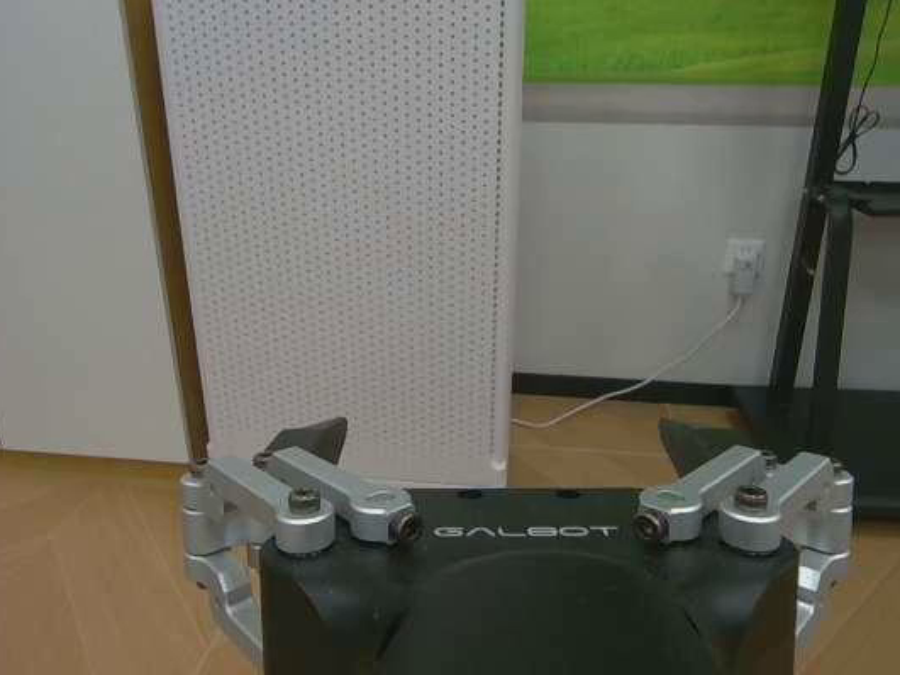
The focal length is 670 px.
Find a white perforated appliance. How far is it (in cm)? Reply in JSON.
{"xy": [338, 26], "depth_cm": 97.0}
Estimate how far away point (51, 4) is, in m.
1.027
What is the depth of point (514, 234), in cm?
106.7
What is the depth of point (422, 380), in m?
1.149
